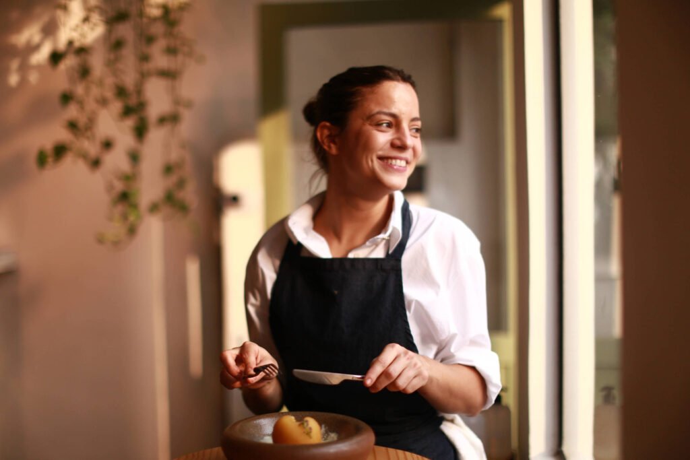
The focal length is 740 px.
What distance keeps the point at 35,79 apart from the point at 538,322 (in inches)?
82.6

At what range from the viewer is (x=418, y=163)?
98.3 inches

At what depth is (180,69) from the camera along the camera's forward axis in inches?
108

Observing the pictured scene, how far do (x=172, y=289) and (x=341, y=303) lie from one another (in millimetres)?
1619

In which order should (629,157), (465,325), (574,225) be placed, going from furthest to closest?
(574,225) → (465,325) → (629,157)

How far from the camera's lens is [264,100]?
8.33ft

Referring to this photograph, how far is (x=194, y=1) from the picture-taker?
2758mm

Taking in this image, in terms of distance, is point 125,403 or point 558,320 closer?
point 558,320

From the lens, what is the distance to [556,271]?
1746 millimetres

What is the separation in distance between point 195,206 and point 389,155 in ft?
5.28

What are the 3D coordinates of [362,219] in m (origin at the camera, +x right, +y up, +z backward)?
(0.03, 0.02, -1.39)

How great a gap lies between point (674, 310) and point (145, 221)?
7.08 ft

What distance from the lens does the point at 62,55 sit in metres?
2.47

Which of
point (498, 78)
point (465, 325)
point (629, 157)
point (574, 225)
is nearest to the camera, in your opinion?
point (629, 157)

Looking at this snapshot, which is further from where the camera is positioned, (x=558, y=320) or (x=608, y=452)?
(x=558, y=320)

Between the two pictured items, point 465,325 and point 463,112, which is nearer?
point 465,325

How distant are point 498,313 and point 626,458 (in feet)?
4.27

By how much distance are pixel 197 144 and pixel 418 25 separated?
36.8 inches

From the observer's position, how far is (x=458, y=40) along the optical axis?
95.7 inches

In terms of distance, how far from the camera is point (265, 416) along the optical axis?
1.14m

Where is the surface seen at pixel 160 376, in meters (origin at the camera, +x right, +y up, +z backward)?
(-0.71, -0.56, -2.85)

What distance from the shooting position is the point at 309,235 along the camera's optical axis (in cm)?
142

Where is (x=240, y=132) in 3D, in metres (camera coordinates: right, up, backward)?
(-0.39, 0.37, -2.77)
